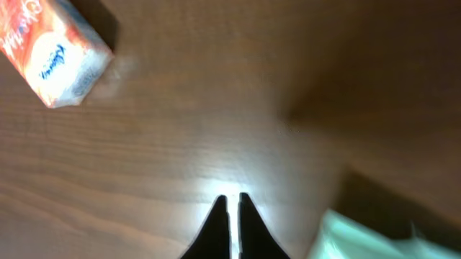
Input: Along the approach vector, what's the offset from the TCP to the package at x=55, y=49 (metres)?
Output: 0.074 m.
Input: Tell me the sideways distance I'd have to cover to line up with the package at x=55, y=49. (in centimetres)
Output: Left by 10.5 cm.
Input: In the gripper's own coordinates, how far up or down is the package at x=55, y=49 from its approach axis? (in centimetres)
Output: Up by 5.7 cm.
